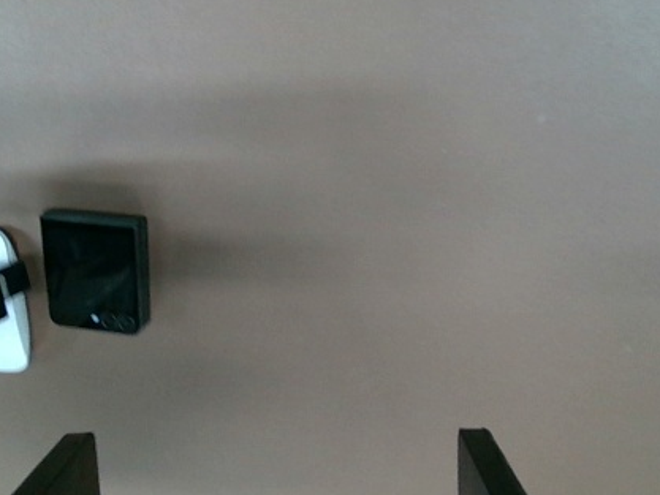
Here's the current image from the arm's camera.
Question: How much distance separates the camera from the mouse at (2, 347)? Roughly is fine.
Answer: It's about 0.44 metres away.

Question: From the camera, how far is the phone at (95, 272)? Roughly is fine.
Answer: It's roughly 0.41 metres from the lens.

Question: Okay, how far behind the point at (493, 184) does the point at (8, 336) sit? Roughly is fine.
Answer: By about 0.07 metres.

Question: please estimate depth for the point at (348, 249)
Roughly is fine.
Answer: I'd say 0.39 metres.

